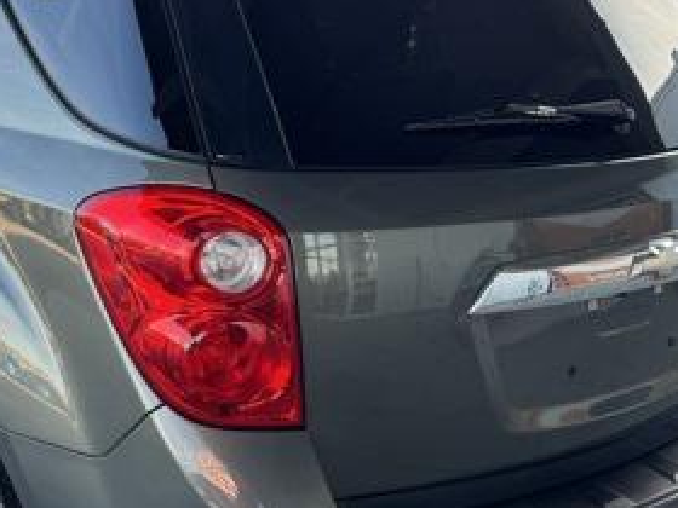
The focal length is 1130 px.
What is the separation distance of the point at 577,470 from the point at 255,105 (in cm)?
91

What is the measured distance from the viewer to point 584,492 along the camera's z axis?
2092 mm

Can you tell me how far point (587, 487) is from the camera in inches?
82.9

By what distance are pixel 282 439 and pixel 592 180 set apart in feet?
2.40

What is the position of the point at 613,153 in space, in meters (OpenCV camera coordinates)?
(0.49, -0.18, 2.13)

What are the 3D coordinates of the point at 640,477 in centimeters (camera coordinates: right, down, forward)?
(55, 42, 218)

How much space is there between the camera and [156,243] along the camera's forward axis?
1.74 meters

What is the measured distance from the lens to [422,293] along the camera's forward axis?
182 cm

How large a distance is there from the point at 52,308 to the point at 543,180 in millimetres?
857

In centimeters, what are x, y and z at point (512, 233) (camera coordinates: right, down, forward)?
(28, -3, 190)

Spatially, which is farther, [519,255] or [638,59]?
[638,59]

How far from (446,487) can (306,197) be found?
22.1 inches

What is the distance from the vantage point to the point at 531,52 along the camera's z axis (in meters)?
2.19

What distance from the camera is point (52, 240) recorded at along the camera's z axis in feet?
6.15

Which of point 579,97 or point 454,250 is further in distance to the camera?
point 579,97

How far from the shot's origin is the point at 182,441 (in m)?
1.71

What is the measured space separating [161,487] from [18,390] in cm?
37

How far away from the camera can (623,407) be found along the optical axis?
7.13 feet

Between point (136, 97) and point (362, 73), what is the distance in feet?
1.25

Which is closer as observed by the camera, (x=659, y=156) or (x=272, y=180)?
(x=272, y=180)

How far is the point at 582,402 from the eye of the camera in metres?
2.07
